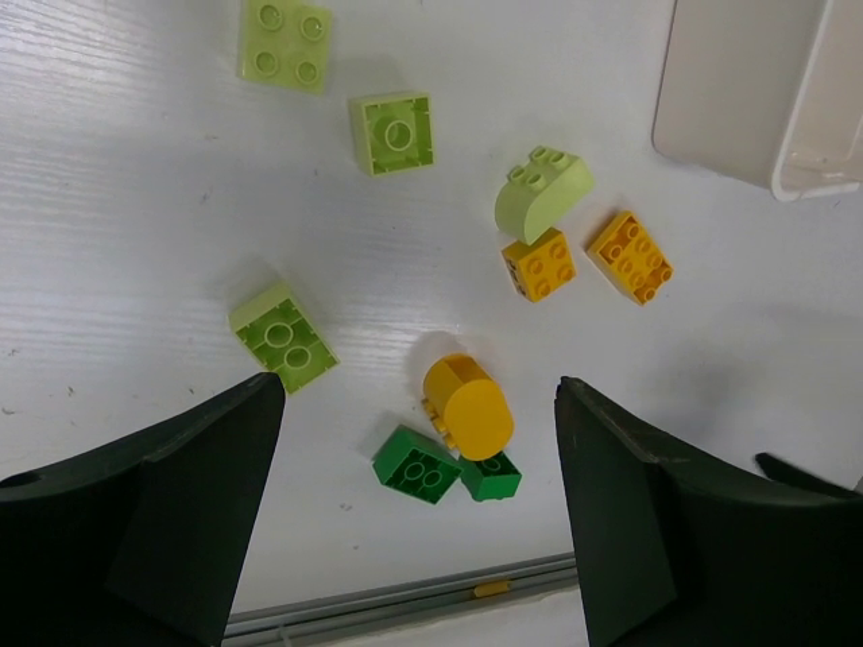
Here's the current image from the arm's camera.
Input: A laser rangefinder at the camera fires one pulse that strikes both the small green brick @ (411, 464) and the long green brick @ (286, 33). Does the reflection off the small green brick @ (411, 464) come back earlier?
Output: No
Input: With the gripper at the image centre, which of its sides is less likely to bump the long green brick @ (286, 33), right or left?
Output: Right
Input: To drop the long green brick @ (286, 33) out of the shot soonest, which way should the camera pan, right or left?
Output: Right
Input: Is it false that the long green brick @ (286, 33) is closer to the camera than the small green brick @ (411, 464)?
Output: No
